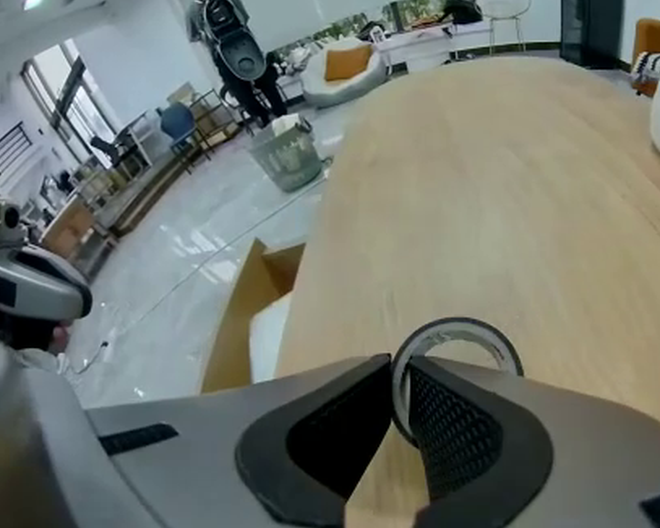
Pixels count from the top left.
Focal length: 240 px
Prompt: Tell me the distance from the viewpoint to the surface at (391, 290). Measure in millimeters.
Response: Approx. 166 mm.

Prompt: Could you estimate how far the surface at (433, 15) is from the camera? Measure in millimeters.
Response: Approx. 1720 mm.

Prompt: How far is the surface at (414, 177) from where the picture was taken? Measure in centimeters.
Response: Approx. 23 cm.

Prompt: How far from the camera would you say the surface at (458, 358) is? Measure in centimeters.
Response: Approx. 12 cm.

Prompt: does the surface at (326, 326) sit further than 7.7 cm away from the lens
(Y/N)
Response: Y.

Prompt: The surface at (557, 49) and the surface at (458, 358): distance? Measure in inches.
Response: Approx. 138 in.

